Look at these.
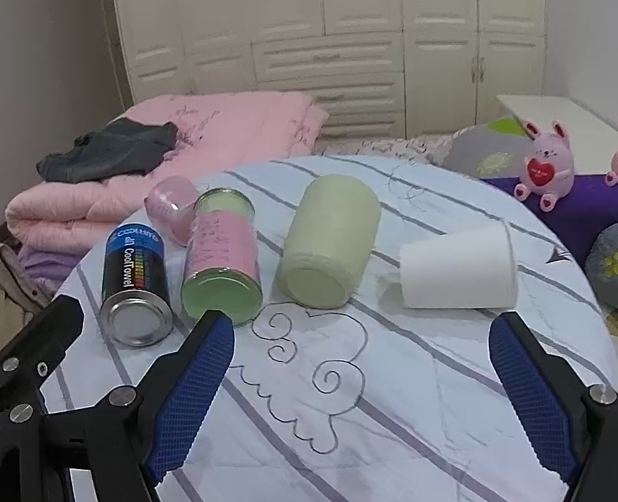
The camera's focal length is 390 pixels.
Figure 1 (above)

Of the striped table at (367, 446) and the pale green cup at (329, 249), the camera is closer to the striped table.
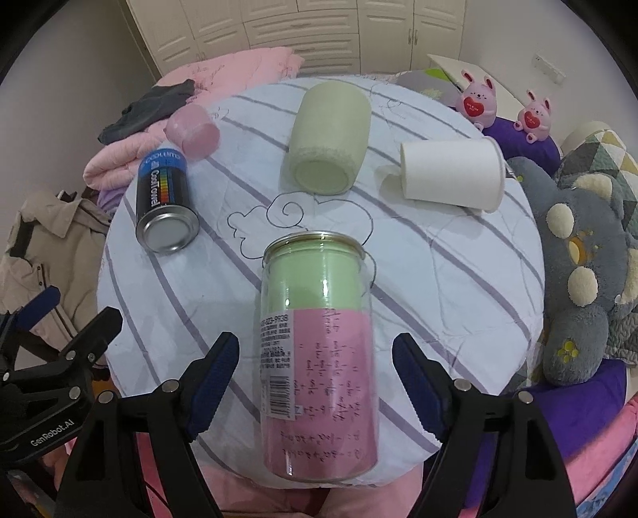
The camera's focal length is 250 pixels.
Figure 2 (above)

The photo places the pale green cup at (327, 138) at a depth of 17.9 cm.
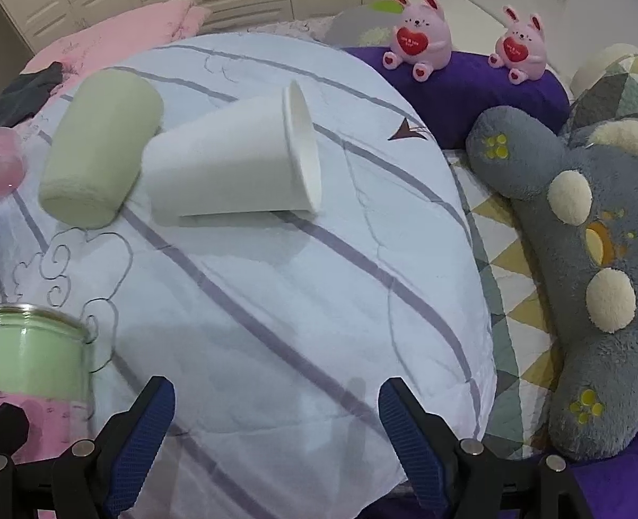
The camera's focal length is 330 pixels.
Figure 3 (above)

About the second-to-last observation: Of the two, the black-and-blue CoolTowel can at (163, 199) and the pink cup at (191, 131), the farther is the pink cup.
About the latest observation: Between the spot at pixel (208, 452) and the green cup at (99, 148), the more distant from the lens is the green cup at (99, 148).
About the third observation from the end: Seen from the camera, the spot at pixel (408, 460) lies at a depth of 20.7 cm.
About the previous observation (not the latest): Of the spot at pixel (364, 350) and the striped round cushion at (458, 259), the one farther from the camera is the striped round cushion at (458, 259).
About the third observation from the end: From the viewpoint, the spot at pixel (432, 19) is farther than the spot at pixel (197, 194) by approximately 119.5 cm.
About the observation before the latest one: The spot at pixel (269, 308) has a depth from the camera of 12.9 cm.
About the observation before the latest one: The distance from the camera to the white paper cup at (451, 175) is 16.3 cm.
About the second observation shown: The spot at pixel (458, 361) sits 15.1 cm from the camera.
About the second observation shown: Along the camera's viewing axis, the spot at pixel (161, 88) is 75.1 cm out.
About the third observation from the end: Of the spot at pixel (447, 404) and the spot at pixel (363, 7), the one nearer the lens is the spot at pixel (447, 404).
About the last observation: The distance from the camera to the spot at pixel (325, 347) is 15.0 cm.
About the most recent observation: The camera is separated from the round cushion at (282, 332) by 15.3 cm.
